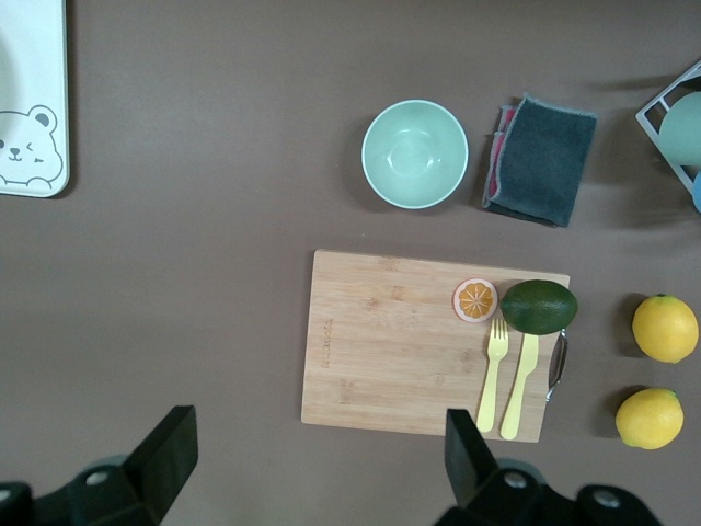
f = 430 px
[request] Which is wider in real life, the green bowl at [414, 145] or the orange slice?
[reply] green bowl
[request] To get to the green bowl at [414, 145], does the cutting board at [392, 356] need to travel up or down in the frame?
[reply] up
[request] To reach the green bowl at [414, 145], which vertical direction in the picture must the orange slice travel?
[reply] up
